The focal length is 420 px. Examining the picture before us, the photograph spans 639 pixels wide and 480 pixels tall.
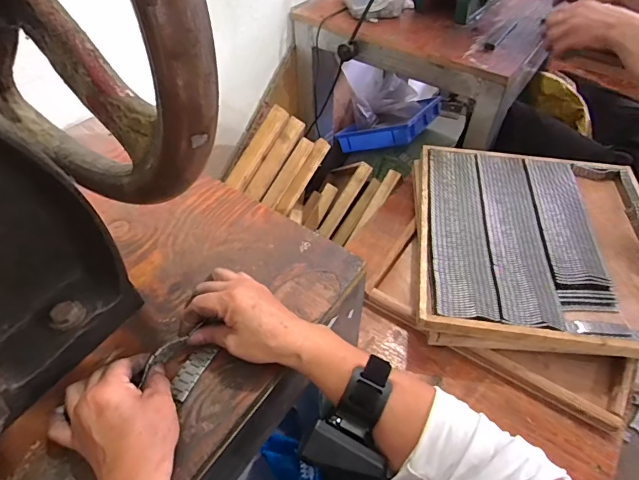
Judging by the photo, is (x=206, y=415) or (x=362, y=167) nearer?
(x=206, y=415)

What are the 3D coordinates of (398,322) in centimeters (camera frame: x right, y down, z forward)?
(12.8, 13.2, 66.8)

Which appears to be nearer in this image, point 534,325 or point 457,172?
point 534,325

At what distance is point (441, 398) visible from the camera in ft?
1.158

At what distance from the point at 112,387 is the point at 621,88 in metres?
1.331

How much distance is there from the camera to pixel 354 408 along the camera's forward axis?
1.139 ft

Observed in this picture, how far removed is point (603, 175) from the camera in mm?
789

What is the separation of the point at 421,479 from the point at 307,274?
22.4 cm

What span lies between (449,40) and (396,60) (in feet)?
0.371

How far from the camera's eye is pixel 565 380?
0.594 meters

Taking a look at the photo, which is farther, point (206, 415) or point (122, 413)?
point (206, 415)

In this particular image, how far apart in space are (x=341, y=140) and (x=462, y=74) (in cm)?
53.4

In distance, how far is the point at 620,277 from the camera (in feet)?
2.099

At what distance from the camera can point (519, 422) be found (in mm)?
564

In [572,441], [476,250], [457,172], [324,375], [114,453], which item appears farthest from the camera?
[457,172]

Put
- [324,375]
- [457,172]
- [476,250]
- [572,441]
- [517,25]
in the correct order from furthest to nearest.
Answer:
1. [517,25]
2. [457,172]
3. [476,250]
4. [572,441]
5. [324,375]

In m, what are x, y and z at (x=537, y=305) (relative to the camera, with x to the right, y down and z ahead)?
(0.312, 0.093, 0.585)

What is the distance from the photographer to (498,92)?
76.6 centimetres

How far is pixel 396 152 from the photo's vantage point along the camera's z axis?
131.9 centimetres

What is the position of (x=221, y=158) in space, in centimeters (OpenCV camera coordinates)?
(-21.9, -18.3, 96.5)

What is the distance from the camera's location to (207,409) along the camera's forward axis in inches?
14.63

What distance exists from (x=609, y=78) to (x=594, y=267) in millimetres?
780

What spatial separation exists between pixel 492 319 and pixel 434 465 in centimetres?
29.8
